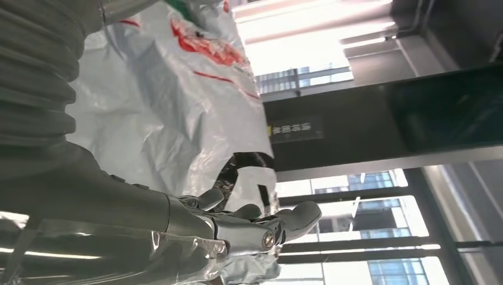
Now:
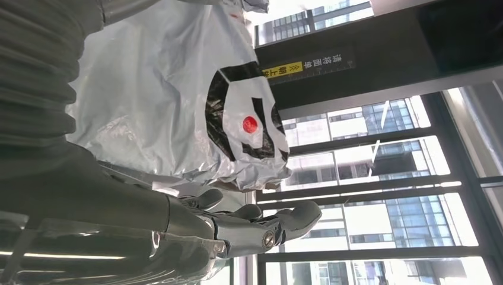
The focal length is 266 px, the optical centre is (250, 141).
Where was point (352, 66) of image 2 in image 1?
[320, 136]
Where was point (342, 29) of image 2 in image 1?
[313, 98]
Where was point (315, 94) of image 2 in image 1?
[283, 162]
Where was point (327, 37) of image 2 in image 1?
[298, 104]
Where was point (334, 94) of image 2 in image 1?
[302, 164]
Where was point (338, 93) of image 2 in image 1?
[306, 163]
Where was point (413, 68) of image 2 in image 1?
[381, 144]
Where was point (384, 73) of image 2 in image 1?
[352, 146]
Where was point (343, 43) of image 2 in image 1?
[313, 112]
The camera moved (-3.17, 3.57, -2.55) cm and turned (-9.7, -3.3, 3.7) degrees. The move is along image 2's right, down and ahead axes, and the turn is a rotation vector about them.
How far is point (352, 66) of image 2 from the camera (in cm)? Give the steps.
In image 1: (320, 136)
Lens distortion: small
Corrected for the turn = (320, 136) rotated by (9.7, 3.3, -3.7) degrees = (336, 85)
Shift in y = 85 - 66 = 19 px
Pixels from centre = 85 - 141 = -56 px
Depth = (focal length * move down - pixels from centre * move ahead) / shift = (266 * 3.57 - (-56) * (-2.55)) / 19 = (949.62 - 142.8) / 19 = 806.82 / 19 = 42.5 cm
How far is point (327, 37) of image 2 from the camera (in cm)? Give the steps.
In image 1: (298, 104)
Lens distortion: small
Corrected for the turn = (298, 104) rotated by (9.7, 3.3, -3.7) degrees = (312, 52)
Shift in x = 312 - 327 = -15 px
Pixels from centre = 312 - 250 = 62 px
Depth = (focal length * move right - pixels from centre * move ahead) / shift = (266 * (-3.17) - 62 * (-2.55)) / (-15) = (-843.22 - (-158.1)) / (-15) = -685.12 / (-15) = 45.7 cm
